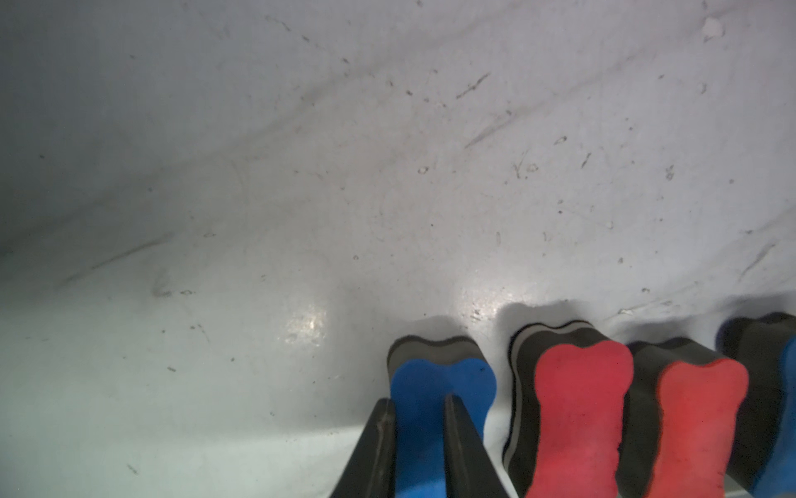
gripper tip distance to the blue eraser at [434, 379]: 2 centimeters
